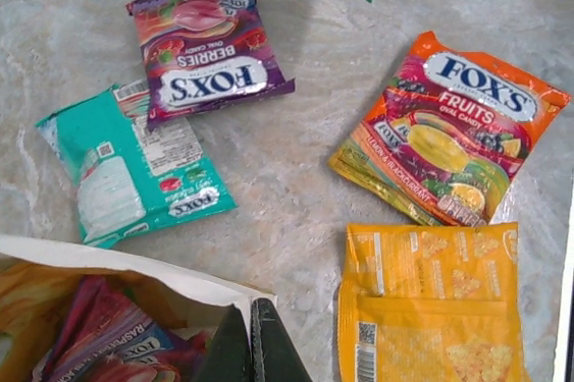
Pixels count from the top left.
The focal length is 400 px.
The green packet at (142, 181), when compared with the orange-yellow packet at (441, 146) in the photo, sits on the left.
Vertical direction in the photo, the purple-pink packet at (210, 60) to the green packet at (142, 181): down.
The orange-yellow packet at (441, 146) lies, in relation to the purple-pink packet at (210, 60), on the right side of it in the image.
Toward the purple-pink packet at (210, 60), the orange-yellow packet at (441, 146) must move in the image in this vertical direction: up.
